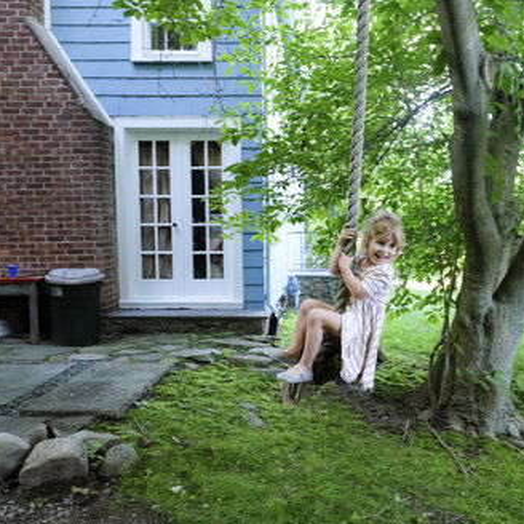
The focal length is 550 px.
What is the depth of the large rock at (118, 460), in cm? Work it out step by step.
Opposite edges: (98, 474), (134, 447)
Physical span: about 26.1 cm
Span in pixels = sqrt((134 - 98)^2 + (474 - 447)^2) = 45 px
Distance = focal length * physical span / span in pixels = 550 * 26.1 / 45 = 319.0 cm
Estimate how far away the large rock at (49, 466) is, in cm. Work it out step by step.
Opposite edges: (18, 472), (89, 472)
Physical span: about 39.7 cm
Span in pixels = 89 - 18 = 71 px
Distance = focal length * physical span / span in pixels = 550 * 39.7 / 71 = 307.5 cm
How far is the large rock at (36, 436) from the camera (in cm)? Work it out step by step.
Opposite edges: (25, 440), (52, 427)
Physical span: about 18.2 cm
Span in pixels = sqrt((52 - 25)^2 + (440 - 427)^2) = 30 px
Distance = focal length * physical span / span in pixels = 550 * 18.2 / 30 = 333.7 cm
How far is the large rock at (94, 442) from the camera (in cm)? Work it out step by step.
Opposite edges: (71, 434), (123, 441)
Physical span: about 31.9 cm
Span in pixels = sqrt((123 - 71)^2 + (441 - 434)^2) = 52 px
Distance = focal length * physical span / span in pixels = 550 * 31.9 / 52 = 337.4 cm
